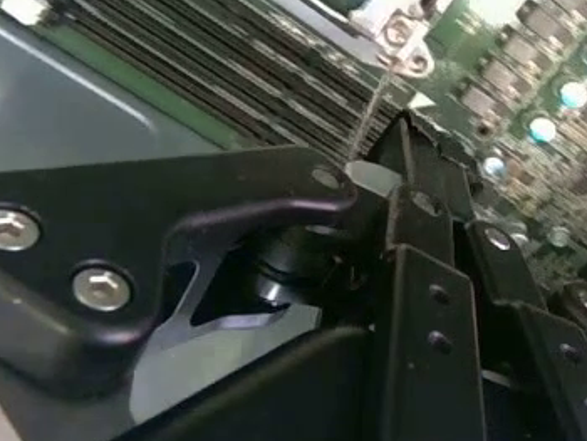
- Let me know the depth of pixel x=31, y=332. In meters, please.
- about 0.071 m
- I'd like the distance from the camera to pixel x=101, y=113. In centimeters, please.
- about 21.7 cm
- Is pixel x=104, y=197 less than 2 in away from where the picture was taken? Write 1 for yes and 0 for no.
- 0
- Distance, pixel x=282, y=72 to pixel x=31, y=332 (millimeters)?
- about 158 mm
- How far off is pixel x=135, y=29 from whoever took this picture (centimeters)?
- about 21.3 cm
